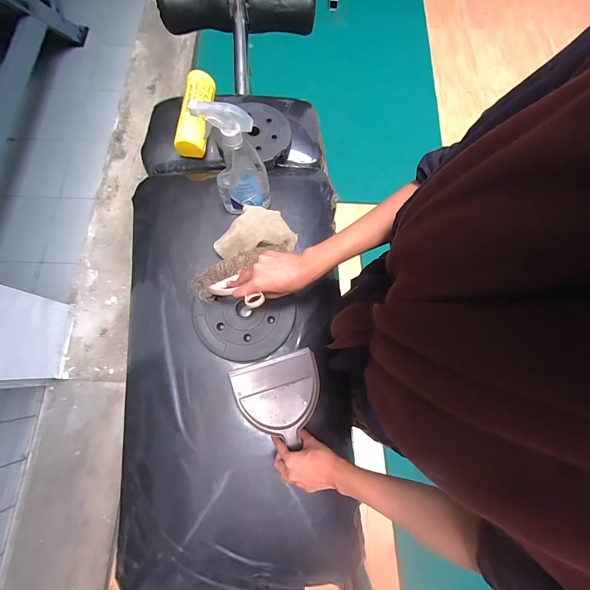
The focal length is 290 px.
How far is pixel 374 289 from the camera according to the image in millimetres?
420

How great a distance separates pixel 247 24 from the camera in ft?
2.791

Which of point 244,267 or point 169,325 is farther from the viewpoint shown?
point 169,325

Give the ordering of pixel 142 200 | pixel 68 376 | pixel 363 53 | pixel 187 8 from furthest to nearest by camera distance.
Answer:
pixel 363 53
pixel 68 376
pixel 187 8
pixel 142 200

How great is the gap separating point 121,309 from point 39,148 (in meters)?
1.097

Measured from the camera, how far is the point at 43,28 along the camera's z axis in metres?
1.371

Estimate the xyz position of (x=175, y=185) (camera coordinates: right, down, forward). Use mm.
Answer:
(-256, -235, 613)

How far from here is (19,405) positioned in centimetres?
105.4

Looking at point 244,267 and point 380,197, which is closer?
point 244,267

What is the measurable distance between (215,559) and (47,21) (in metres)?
2.302

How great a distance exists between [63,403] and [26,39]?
1.675 metres

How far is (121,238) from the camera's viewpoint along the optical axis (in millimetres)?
1186

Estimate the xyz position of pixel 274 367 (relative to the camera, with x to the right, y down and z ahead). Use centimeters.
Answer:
(-3.9, 14.0, 54.7)

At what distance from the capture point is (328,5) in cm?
160.0

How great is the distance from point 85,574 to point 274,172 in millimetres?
1407

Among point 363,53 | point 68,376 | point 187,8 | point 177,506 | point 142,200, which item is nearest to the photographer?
point 177,506

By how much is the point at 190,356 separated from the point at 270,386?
0.161 meters

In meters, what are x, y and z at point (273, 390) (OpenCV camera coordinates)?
(-0.040, 0.180, 0.538)

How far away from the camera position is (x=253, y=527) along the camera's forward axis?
0.504 metres

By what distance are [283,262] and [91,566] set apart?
1287 millimetres

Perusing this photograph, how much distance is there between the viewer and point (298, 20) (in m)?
0.880

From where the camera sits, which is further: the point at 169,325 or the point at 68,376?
the point at 68,376

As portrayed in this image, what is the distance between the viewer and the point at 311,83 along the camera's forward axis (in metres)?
1.539
